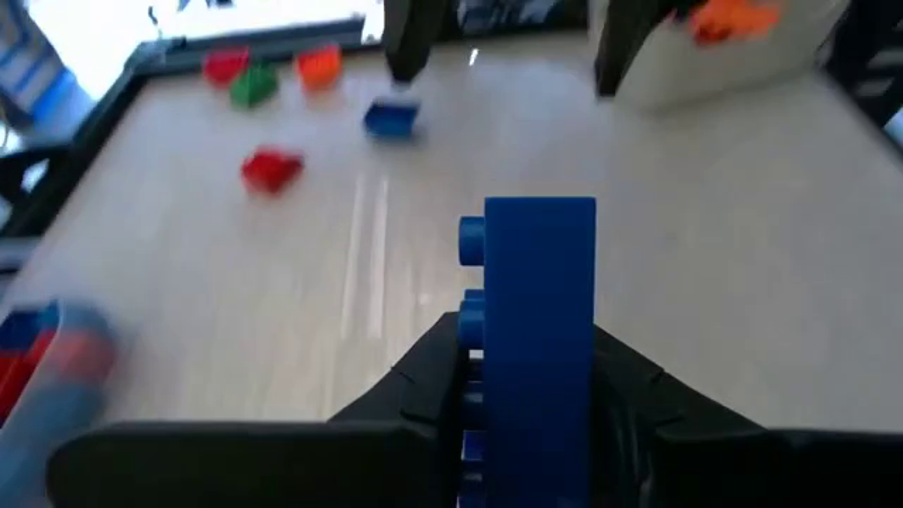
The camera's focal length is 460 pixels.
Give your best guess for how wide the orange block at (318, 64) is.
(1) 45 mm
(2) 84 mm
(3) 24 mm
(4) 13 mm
1
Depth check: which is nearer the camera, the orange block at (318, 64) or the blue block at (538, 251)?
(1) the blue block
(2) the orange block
1
